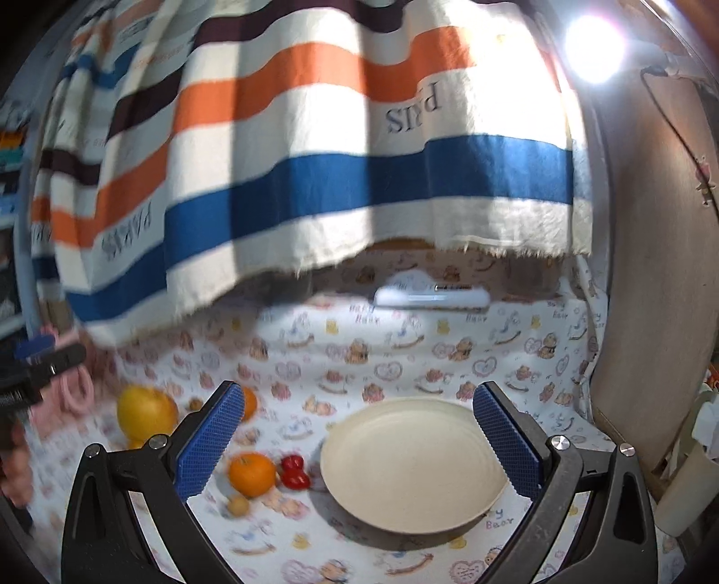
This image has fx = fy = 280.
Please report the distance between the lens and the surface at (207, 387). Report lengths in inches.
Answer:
In camera coordinates, the surface at (207, 387) has a depth of 15.1 inches.
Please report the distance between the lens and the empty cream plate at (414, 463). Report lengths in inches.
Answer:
In camera coordinates, the empty cream plate at (414, 463) has a depth of 10.0 inches.
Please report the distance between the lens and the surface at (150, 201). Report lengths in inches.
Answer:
In camera coordinates, the surface at (150, 201) has a depth of 11.1 inches.
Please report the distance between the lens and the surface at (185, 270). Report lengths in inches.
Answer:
In camera coordinates, the surface at (185, 270) has a depth of 9.4 inches.
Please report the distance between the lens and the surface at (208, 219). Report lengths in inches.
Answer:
In camera coordinates, the surface at (208, 219) has a depth of 9.8 inches.
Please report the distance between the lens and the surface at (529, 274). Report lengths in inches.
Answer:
In camera coordinates, the surface at (529, 274) has a depth of 12.8 inches.
